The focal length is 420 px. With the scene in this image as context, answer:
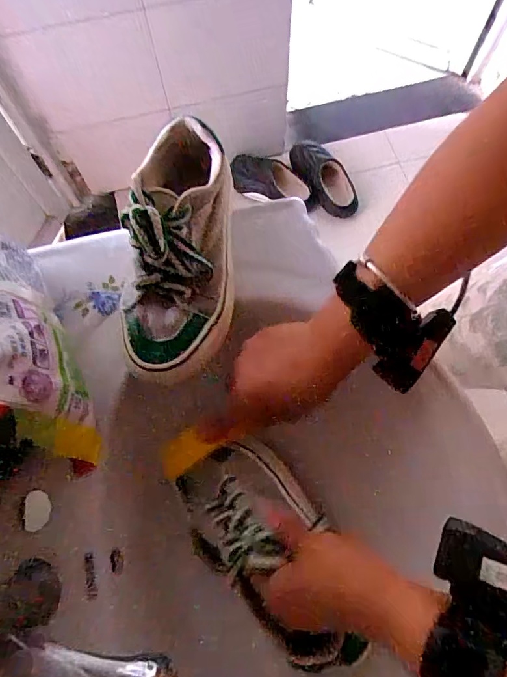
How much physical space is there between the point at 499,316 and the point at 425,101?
129.6cm

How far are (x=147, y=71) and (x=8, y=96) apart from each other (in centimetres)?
32.6

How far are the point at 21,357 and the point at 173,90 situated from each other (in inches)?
42.66

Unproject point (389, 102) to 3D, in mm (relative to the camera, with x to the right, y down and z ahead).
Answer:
(467, -809, 1456)

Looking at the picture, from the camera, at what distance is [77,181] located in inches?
48.16

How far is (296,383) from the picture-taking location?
1.277 feet

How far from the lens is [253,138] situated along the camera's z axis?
1416 mm

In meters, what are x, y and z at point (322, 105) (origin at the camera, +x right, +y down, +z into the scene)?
(0.230, -0.783, 1.426)

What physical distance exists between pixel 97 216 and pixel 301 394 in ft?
3.789

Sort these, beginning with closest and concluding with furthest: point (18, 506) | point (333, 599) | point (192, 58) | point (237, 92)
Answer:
point (333, 599), point (18, 506), point (192, 58), point (237, 92)

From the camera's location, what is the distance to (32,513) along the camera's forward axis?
1.087 feet

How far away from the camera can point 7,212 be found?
113.5cm

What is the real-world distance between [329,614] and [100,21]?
111.2cm

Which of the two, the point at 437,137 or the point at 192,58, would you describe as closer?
the point at 192,58

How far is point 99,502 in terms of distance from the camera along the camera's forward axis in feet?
1.166

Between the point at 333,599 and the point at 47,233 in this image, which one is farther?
the point at 47,233

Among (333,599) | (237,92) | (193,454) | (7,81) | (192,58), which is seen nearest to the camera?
(333,599)

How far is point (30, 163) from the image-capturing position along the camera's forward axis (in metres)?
1.100

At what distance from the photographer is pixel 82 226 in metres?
1.287

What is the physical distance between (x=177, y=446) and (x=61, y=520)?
0.353 ft

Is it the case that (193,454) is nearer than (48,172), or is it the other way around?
(193,454)

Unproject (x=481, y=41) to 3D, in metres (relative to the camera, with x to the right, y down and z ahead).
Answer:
(0.677, -0.882, 1.261)

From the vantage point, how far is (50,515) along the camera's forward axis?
33.7 cm
